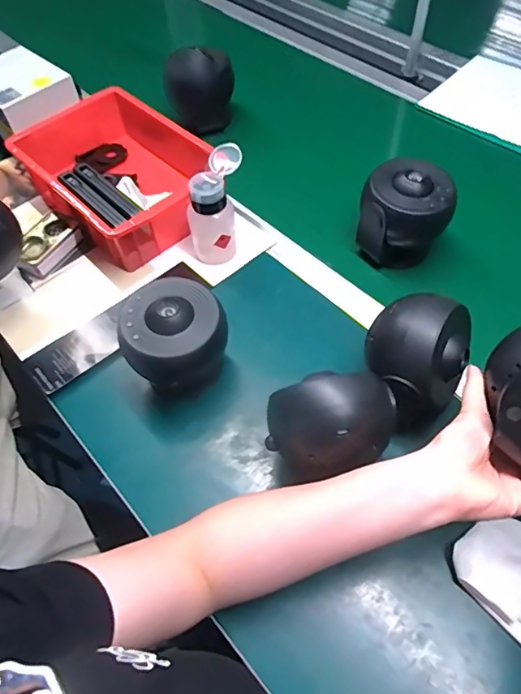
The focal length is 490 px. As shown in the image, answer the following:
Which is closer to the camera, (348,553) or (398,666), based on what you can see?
(348,553)

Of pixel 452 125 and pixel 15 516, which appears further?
pixel 452 125

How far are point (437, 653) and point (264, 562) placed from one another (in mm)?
184

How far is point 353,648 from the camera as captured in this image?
42.8 centimetres

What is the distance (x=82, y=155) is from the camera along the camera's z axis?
2.636 feet

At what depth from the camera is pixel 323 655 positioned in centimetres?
42.6

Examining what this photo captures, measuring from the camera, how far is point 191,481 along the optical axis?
0.512m

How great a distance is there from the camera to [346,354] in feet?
1.966

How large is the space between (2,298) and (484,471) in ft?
2.018

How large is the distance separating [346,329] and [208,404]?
7.59 inches

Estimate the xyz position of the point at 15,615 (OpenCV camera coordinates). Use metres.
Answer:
(-0.125, 0.137, 0.247)

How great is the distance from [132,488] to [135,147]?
583 mm

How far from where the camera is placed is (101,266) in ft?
2.287

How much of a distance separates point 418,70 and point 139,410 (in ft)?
2.822

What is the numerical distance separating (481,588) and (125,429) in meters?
0.387

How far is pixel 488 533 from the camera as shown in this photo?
0.460 meters

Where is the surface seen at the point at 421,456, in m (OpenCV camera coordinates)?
(0.124, 0.085, 0.379)

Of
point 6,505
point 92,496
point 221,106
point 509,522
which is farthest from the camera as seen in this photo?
point 92,496

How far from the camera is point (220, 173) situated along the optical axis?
2.014ft

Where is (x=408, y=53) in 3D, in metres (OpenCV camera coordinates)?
(0.280, -0.555, 0.940)

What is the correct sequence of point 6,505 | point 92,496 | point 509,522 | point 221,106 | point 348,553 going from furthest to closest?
point 92,496, point 221,106, point 6,505, point 509,522, point 348,553

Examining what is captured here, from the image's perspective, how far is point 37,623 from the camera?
0.831 ft

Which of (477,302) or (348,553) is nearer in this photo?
(348,553)
